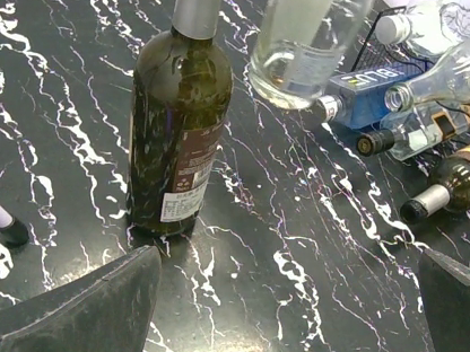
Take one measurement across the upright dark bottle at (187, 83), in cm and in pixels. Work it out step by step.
True size ≈ 7.2 cm
Endpoints: (133, 80), (232, 87)
Size in the image = √((232 - 133)² + (87 - 80)²) = 99 px
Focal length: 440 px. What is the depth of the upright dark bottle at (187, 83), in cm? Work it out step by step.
Depth = focal length · true size / size in the image = 440 · 7.2 / 99 = 32.0 cm
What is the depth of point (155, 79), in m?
0.311
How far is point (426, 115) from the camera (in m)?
0.588
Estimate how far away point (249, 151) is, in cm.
56.3
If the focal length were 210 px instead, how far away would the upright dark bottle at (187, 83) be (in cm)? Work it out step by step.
Depth = focal length · true size / size in the image = 210 · 7.2 / 99 = 15.3 cm
